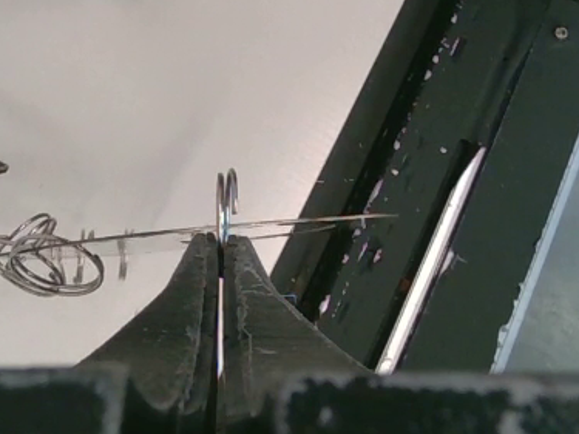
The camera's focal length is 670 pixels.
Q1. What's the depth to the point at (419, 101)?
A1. Approximately 433mm

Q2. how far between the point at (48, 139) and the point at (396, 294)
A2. Approximately 225mm

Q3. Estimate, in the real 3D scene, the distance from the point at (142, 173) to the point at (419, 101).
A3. Approximately 185mm

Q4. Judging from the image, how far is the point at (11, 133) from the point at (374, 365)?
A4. Approximately 248mm

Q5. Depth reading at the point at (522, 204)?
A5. Approximately 452mm

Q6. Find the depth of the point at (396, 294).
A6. Approximately 416mm

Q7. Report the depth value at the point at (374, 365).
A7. Approximately 409mm

